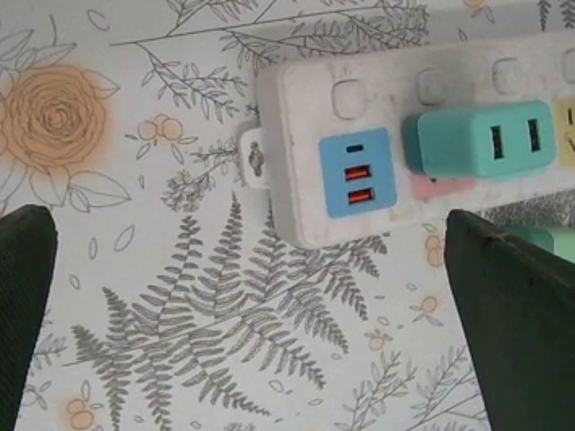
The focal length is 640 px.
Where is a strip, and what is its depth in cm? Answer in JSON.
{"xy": [297, 132], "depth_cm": 25.9}
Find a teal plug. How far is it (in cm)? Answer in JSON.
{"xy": [483, 141], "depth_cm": 23.3}
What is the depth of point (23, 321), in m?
0.130
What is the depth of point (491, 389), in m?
0.119
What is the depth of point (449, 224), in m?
0.146
